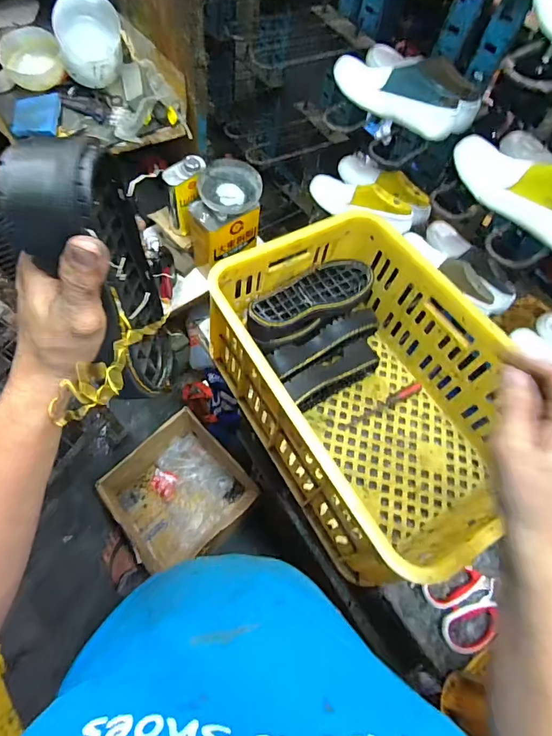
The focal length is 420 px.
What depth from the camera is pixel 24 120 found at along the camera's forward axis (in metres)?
0.880

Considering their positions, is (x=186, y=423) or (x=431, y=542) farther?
(x=186, y=423)

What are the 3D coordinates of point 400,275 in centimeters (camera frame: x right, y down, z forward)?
(22.4, -17.4, 77.2)

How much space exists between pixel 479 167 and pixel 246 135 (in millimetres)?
983

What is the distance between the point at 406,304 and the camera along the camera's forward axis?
2.595ft

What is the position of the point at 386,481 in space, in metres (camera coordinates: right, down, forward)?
(0.185, 0.187, 0.767)

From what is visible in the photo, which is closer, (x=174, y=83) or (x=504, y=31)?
(x=504, y=31)

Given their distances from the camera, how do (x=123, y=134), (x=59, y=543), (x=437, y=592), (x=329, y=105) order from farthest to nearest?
1. (x=59, y=543)
2. (x=329, y=105)
3. (x=123, y=134)
4. (x=437, y=592)

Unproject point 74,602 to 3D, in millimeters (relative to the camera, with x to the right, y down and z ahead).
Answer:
(-604, 686, 1289)

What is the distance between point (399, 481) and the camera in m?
0.768

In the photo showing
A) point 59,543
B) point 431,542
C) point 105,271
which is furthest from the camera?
point 59,543

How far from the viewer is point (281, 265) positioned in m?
0.756

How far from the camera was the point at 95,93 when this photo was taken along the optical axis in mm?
966

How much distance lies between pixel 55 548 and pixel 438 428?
3.792 ft

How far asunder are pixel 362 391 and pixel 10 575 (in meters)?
0.642

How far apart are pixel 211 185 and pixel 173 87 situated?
1.018 ft

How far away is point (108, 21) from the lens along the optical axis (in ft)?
2.910

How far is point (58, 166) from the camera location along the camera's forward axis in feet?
0.717

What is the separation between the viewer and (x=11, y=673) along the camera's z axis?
1.190 meters

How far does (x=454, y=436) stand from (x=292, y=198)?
1020 mm

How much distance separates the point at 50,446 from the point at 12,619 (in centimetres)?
122.7

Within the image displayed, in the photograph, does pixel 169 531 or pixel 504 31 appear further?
pixel 169 531

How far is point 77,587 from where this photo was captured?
4.261 feet
